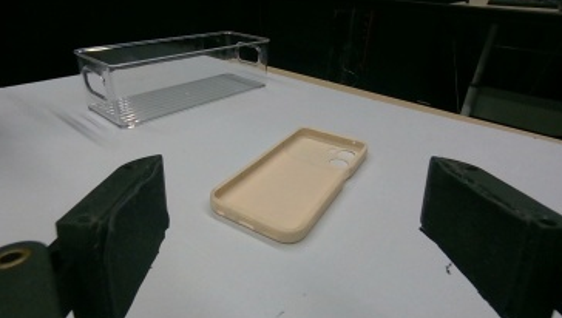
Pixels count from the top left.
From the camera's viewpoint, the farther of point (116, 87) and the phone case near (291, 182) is point (116, 87).
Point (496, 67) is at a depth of 149.9 cm.
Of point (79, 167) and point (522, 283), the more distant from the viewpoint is point (79, 167).
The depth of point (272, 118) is 42.5 cm.
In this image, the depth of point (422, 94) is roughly 174.6 cm.
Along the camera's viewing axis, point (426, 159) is 35.0 cm out.
